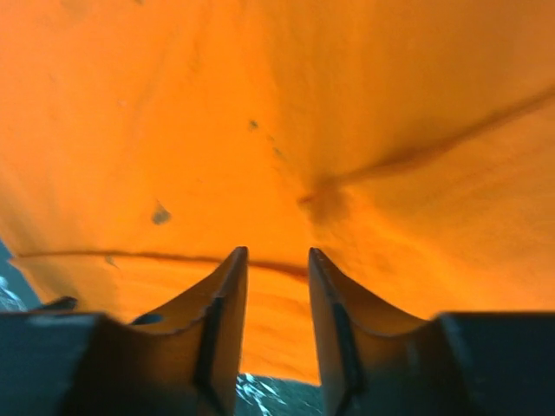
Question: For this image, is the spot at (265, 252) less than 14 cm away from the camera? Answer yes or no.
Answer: no

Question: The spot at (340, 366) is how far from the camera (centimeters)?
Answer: 8 cm

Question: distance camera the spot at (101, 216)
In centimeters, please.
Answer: 27 cm

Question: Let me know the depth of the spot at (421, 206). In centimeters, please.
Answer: 16 cm

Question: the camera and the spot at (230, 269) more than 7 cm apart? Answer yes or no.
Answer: yes

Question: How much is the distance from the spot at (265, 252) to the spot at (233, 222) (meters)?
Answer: 0.03 m

